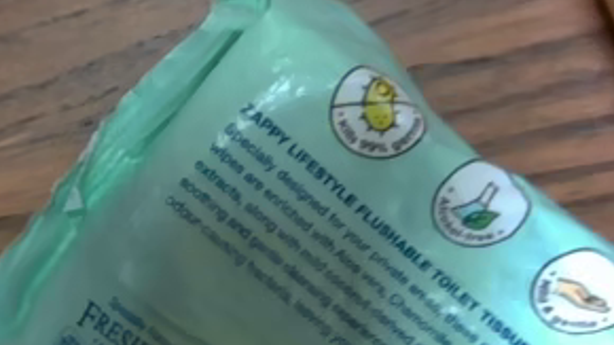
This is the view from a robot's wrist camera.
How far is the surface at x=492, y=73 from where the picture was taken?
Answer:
around 12.1 centimeters
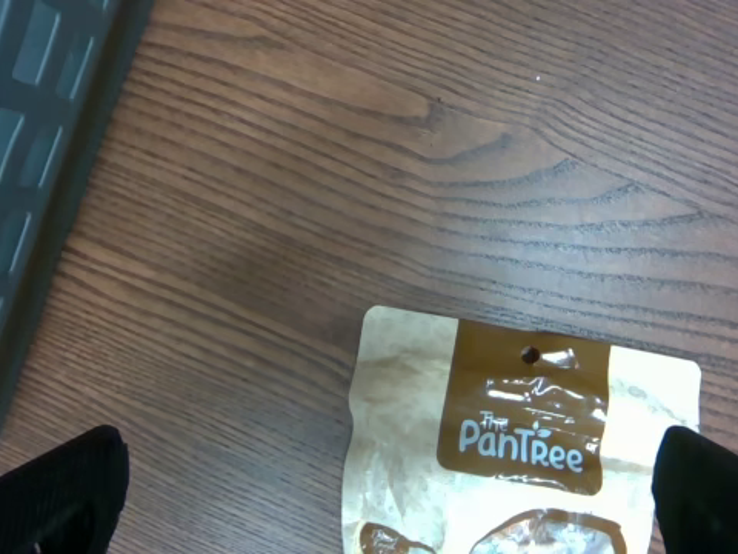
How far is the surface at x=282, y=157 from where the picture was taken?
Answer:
around 23.6 centimeters
